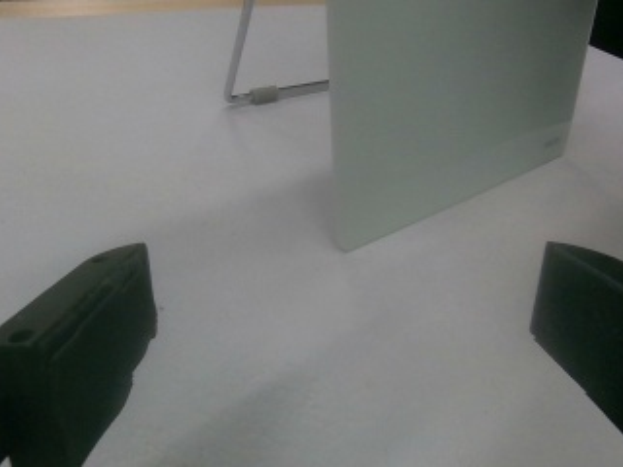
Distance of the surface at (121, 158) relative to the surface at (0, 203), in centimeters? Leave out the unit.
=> 6
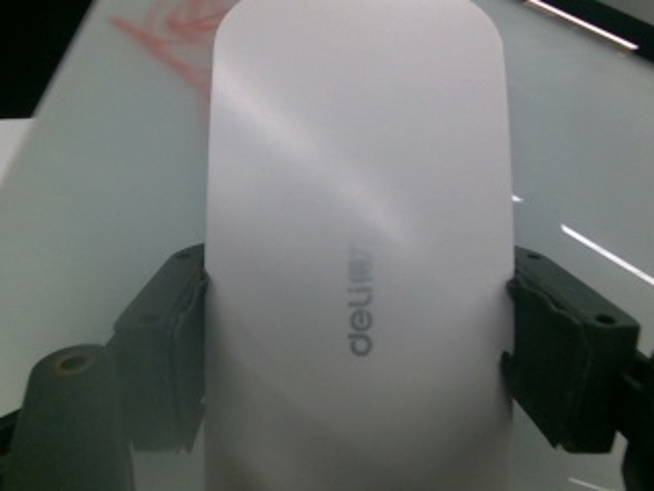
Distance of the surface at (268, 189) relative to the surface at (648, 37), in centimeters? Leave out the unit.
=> 176
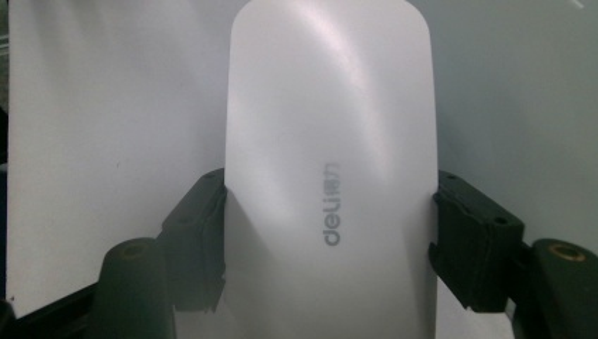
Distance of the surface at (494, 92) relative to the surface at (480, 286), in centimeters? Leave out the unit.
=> 18
